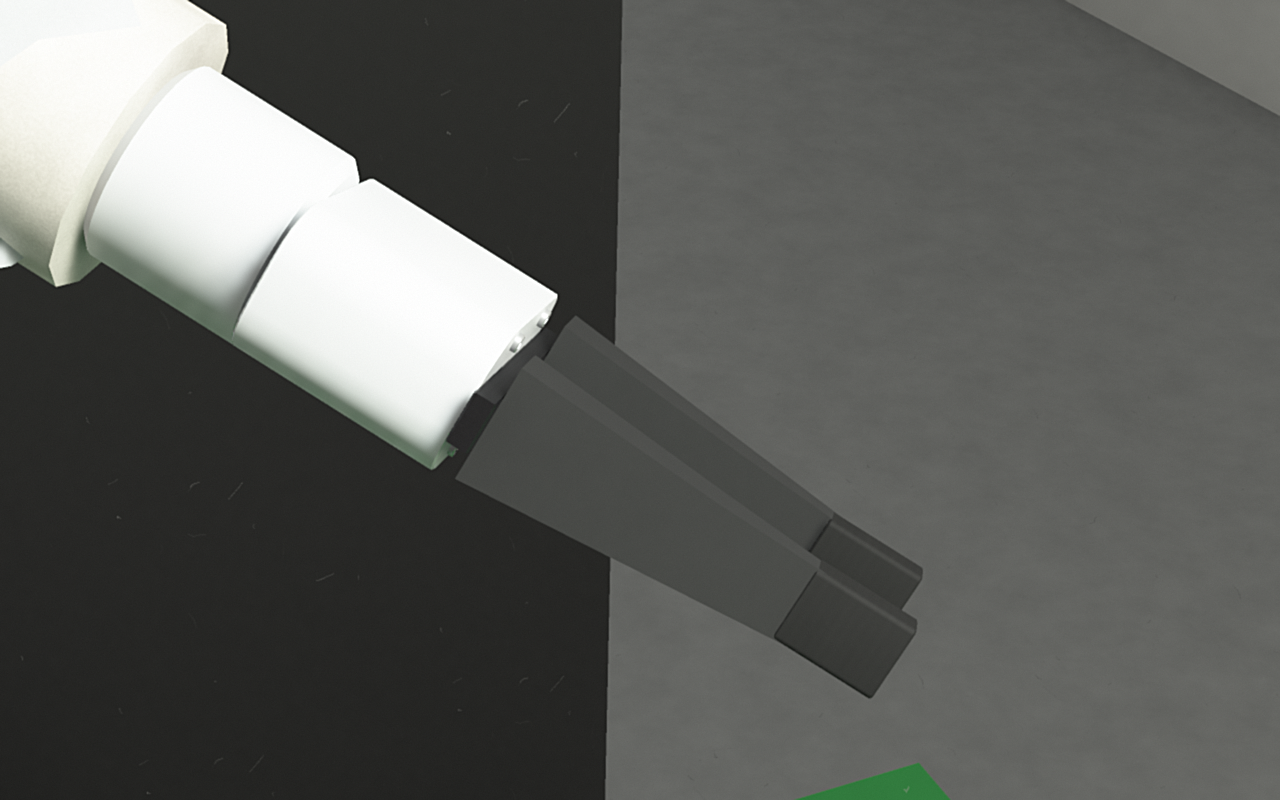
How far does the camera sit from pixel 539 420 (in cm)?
54.4

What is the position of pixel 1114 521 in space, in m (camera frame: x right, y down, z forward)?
(0.492, 0.126, 2.469)

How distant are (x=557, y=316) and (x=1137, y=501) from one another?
1395 mm

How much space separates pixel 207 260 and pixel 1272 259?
2.58 m

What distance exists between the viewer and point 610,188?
1.21m

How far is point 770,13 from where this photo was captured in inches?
142.91

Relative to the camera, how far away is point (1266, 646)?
2291mm

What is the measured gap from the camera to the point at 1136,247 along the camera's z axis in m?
3.00

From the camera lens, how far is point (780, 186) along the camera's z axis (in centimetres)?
312.1

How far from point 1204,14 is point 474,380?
10.065 feet

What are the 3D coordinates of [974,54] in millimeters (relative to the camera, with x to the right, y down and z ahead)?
(494, -510, 3513)

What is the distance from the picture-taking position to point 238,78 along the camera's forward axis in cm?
109.3

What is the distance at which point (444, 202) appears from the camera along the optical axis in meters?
1.17

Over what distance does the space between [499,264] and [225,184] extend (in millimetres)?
75

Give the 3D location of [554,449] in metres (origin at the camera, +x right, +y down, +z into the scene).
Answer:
(-0.020, 0.011, 0.545)

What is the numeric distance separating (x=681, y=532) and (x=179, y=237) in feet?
0.45

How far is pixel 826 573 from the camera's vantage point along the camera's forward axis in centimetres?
55.0

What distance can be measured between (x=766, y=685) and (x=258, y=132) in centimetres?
170.4
